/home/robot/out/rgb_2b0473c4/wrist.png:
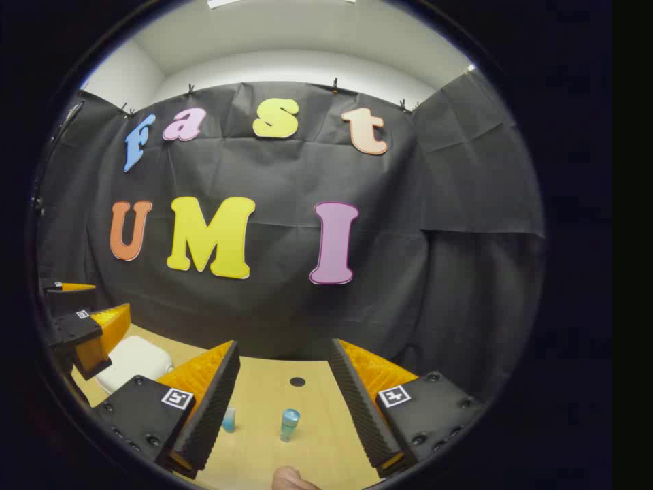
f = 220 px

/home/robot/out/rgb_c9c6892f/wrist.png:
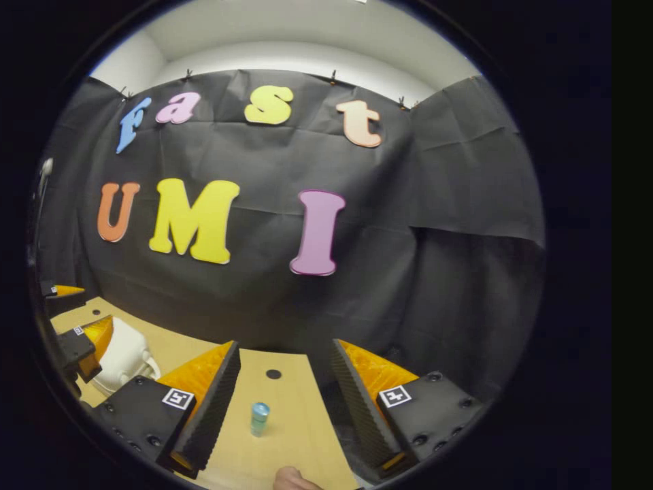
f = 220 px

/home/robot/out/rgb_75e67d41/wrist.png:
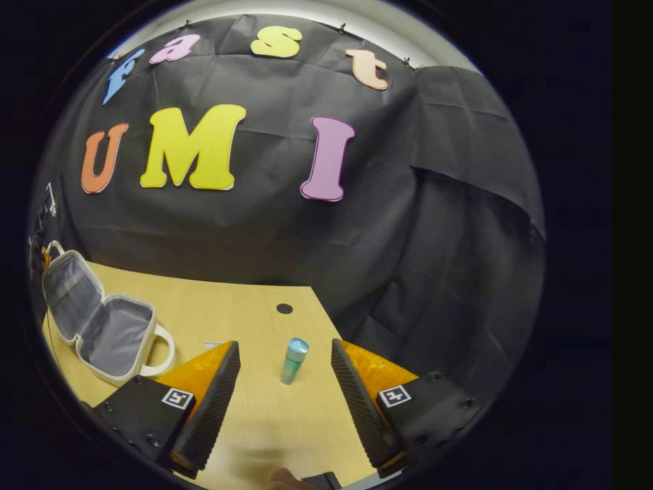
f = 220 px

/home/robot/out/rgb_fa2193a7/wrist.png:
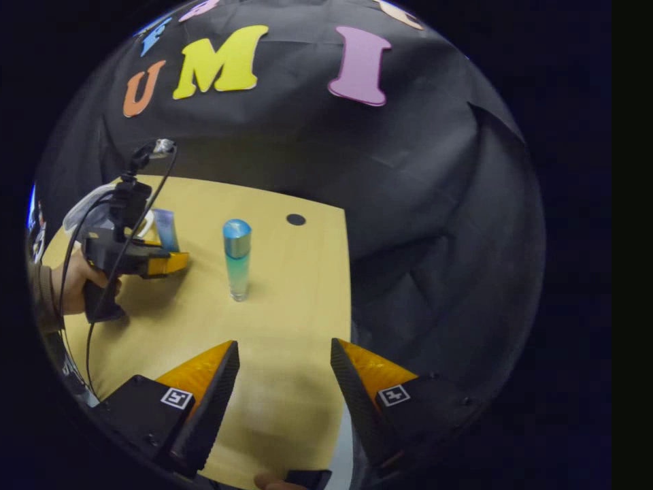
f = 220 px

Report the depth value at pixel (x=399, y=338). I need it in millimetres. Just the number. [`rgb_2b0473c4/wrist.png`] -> 955
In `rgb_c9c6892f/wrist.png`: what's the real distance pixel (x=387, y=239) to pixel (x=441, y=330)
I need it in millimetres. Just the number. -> 547
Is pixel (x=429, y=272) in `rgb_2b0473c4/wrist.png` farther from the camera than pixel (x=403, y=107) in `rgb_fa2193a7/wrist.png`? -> Yes
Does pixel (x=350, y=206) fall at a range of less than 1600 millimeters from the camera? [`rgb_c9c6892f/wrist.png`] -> Yes
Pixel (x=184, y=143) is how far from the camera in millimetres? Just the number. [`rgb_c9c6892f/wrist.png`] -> 639
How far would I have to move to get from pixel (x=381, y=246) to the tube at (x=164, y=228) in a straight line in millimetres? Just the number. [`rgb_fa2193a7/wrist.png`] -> 843
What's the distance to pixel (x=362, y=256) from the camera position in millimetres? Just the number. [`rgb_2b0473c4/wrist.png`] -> 863
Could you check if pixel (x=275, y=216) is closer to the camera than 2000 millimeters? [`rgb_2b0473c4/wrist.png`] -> Yes
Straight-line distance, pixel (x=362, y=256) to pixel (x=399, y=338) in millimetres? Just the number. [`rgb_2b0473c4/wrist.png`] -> 550
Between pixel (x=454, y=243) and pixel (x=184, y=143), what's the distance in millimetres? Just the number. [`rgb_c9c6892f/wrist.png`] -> 1266
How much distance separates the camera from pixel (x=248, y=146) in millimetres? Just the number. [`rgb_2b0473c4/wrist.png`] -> 762
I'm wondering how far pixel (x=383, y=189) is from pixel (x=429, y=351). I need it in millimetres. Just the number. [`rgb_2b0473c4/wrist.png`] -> 927
